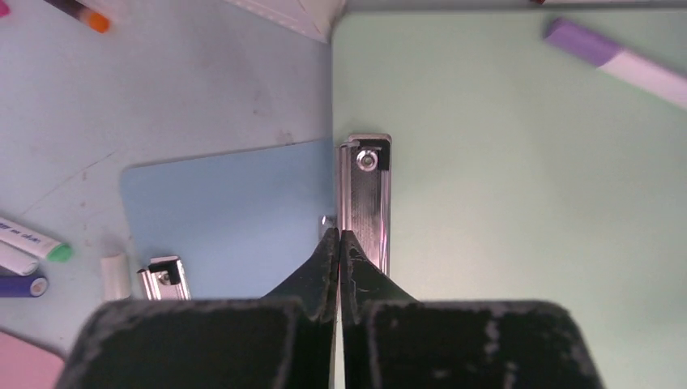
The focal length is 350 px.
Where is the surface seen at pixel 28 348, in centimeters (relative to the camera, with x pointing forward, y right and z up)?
(25.4, -23.3, -11.2)

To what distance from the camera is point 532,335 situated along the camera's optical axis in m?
0.032

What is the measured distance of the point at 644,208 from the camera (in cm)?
18.9

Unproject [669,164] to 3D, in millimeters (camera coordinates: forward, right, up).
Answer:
(183, 172, 16)

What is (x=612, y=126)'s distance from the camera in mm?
183

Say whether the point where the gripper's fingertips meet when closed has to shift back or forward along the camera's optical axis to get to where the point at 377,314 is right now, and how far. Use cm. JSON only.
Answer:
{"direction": "back", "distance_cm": 11.5}

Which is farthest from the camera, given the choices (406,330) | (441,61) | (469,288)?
(469,288)

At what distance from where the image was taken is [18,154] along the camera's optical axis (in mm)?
226

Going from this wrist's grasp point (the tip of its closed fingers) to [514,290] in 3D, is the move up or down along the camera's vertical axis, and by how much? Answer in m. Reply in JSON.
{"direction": "down", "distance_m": 0.038}

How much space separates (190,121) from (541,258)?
222 millimetres

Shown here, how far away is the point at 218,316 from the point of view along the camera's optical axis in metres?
0.034

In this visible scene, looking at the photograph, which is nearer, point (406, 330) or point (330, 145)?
point (406, 330)

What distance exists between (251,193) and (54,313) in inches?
6.97

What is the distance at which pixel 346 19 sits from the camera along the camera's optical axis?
18.7 centimetres

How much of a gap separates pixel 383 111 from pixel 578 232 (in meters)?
0.130

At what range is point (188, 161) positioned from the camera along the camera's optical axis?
0.699ft

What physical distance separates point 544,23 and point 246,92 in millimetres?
164

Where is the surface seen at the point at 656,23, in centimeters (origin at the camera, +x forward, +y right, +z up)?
(17.1, 15.4, 8.5)

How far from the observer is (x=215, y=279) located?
0.744ft

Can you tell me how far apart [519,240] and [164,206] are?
218 millimetres

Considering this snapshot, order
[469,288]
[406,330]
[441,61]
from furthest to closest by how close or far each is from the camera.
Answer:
[469,288] → [441,61] → [406,330]

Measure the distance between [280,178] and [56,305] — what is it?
19.3cm

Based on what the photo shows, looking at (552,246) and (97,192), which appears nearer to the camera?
(552,246)

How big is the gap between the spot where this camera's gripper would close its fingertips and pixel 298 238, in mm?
71

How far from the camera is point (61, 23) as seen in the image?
0.674 feet

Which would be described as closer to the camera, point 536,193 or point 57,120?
point 536,193

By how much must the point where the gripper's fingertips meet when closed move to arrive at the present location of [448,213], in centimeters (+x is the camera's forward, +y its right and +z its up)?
(5.0, 6.1, 0.8)
